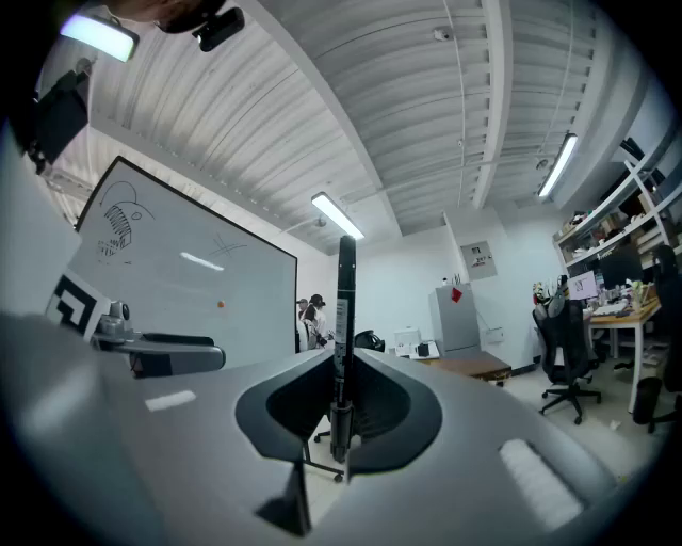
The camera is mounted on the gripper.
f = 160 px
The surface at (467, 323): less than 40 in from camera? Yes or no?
No.
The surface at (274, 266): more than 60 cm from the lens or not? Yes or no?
Yes.
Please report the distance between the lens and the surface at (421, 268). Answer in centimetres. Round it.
Approximately 261 cm.
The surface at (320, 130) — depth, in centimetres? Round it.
Approximately 124 cm.
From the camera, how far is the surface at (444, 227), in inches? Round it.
Approximately 100 in.
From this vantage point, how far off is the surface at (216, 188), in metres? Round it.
Approximately 1.61 m.
